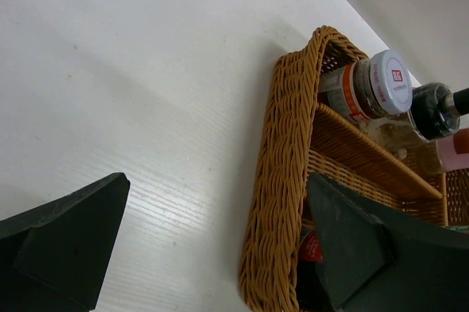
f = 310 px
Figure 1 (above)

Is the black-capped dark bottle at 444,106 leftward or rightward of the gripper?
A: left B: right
B
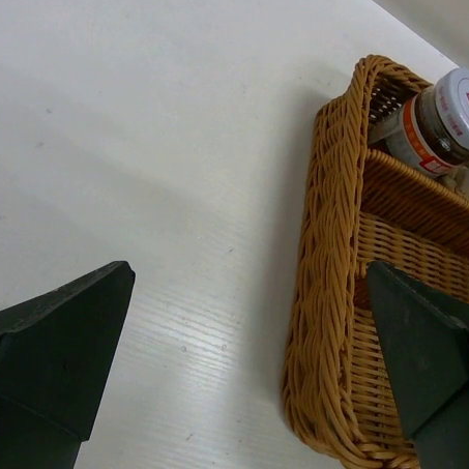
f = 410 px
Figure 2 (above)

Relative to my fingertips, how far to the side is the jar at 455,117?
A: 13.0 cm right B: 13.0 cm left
A
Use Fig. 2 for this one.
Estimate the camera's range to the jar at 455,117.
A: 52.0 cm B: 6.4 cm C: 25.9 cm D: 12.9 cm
C
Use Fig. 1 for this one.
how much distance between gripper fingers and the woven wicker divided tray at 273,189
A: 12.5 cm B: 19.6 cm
A
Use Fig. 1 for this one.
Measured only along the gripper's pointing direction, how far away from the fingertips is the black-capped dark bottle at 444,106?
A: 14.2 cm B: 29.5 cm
A
